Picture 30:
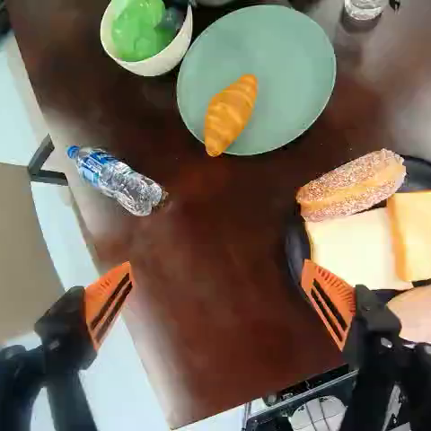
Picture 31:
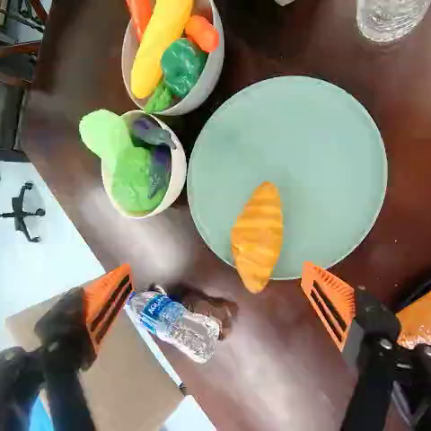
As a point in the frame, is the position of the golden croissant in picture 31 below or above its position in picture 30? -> Below
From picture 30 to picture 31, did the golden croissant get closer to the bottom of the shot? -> Yes
